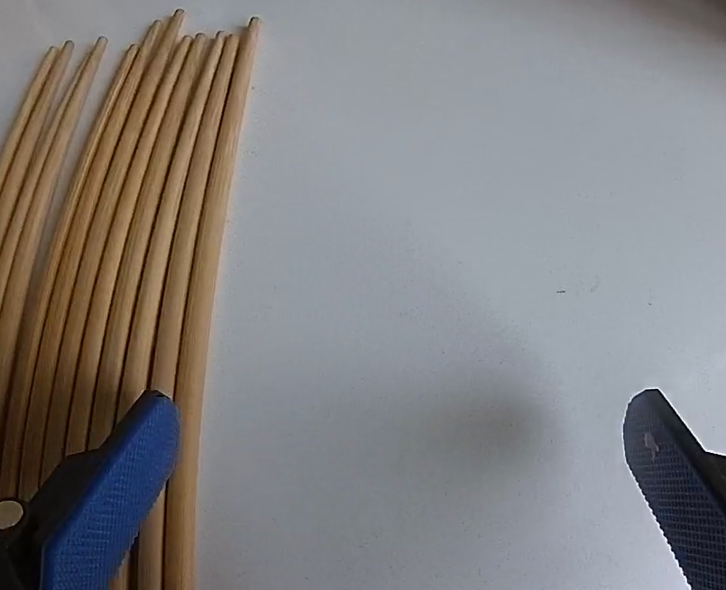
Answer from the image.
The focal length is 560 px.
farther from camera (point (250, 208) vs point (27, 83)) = Point (27, 83)
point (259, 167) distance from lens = 15.9 centimetres
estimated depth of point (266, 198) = 15.4 centimetres
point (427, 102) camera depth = 16.6 centimetres
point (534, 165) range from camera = 15.5 centimetres
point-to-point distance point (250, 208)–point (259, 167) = 1.4 centimetres
